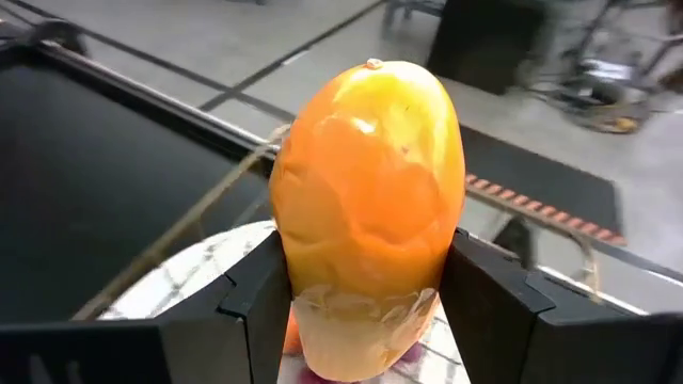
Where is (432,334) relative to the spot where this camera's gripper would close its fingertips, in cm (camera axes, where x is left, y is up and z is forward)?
(-6.7, -10.5, 18.3)

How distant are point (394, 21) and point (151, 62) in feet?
6.360

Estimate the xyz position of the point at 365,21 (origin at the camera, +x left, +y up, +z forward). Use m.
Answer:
(-0.212, 1.401, 2.924)

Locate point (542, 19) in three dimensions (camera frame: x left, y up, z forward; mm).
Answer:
(-1177, 978, 2003)

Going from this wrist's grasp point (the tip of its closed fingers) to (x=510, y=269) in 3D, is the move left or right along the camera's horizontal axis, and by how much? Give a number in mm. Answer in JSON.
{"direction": "right", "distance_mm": 27}

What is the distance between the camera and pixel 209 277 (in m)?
0.297

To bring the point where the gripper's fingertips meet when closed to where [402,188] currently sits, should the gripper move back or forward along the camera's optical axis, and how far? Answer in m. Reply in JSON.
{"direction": "back", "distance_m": 0.028}

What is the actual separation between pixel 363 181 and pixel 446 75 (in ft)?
8.504

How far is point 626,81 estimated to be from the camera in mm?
2501

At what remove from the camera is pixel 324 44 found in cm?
253.1

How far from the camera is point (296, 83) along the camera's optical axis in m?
2.100

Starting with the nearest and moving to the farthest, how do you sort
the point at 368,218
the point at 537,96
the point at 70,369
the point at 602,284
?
the point at 70,369
the point at 368,218
the point at 602,284
the point at 537,96

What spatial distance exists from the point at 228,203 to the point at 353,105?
0.304m

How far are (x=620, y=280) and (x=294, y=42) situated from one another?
7.623ft

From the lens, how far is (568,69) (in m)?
2.709

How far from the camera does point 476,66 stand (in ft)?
7.620

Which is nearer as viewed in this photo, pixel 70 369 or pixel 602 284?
pixel 70 369

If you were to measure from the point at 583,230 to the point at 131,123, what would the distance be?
181.3 centimetres

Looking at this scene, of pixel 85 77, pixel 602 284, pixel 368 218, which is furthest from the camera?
pixel 602 284

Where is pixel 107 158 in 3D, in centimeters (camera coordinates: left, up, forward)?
(25.8, 3.3, 38.1)

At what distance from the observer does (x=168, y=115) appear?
0.431 metres

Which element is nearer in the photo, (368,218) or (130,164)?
(368,218)

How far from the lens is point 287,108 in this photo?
75.10 inches

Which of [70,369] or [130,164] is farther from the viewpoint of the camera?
[130,164]

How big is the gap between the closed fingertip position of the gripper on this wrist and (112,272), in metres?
0.276

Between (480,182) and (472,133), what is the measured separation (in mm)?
416

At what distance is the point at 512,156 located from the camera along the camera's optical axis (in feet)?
6.285
